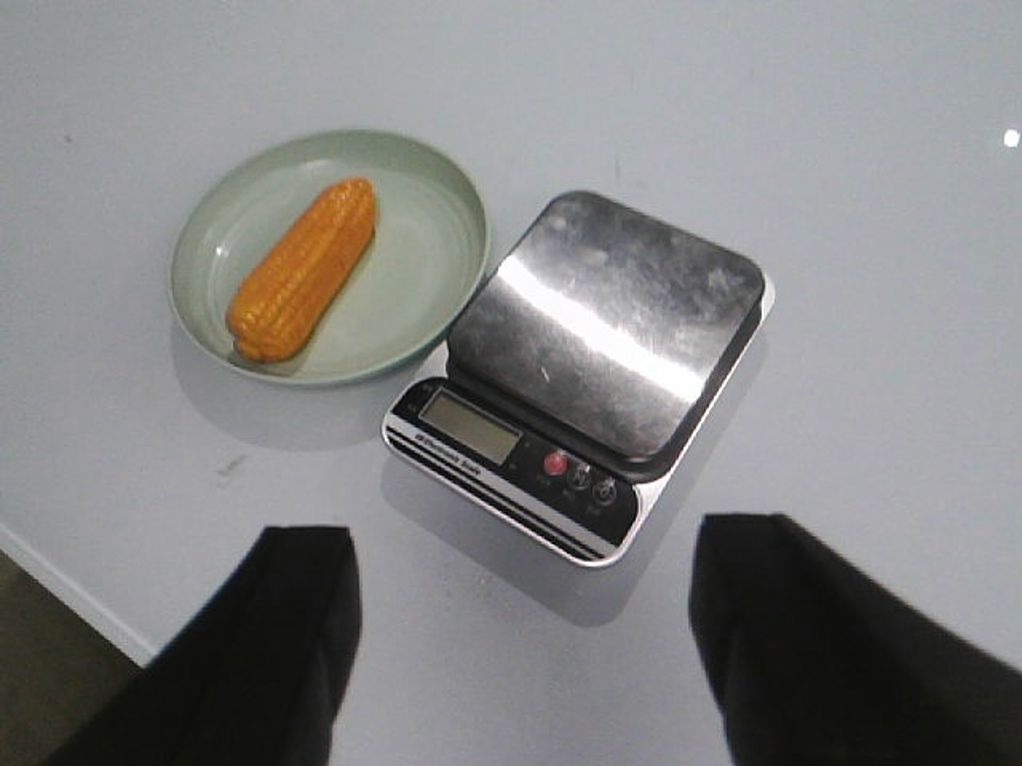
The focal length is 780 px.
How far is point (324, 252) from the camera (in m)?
0.46
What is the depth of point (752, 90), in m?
0.57
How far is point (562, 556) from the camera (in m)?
0.38
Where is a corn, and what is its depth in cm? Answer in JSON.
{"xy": [285, 294], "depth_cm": 44.1}
